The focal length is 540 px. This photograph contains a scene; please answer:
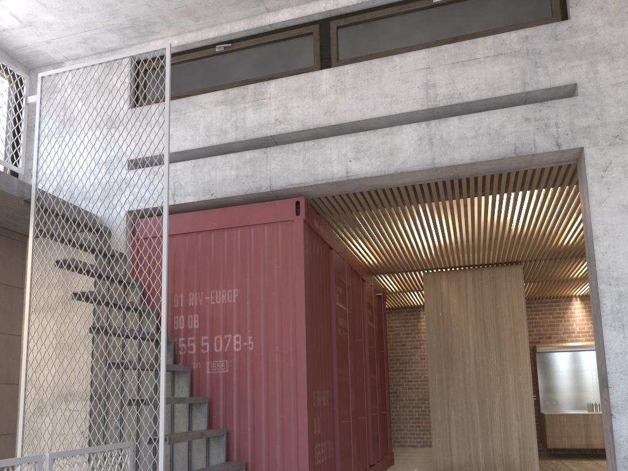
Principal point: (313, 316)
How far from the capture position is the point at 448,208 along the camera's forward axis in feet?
21.1

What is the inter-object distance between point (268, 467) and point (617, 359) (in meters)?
3.03

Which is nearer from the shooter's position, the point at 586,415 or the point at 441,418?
the point at 441,418

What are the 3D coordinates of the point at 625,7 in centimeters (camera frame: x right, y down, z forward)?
(255, -253, 440)

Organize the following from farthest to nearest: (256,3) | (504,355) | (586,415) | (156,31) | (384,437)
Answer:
(586,415), (384,437), (504,355), (156,31), (256,3)

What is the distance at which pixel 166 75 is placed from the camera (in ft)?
14.5

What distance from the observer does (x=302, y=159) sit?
507 cm

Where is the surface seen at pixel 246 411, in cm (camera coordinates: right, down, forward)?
(-63, 88, 502)

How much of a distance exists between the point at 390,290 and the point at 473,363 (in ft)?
8.95

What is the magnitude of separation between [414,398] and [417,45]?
854 cm

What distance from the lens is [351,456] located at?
6.34 meters

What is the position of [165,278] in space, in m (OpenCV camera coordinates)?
(-1.15, -0.29, 4.17)

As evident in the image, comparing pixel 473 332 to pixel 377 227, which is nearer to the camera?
pixel 377 227

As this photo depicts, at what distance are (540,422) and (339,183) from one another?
27.5 feet

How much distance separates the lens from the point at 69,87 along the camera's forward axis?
6025 millimetres

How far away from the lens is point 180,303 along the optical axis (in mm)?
5378

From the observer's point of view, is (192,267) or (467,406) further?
(467,406)

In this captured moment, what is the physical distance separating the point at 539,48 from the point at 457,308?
4315 mm

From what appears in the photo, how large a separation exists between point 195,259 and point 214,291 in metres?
0.41

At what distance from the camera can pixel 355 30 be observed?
5202mm

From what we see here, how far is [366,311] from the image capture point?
25.7 ft

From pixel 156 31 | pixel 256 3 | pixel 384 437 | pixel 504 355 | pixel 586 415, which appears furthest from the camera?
pixel 586 415

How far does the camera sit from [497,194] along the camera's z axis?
237 inches
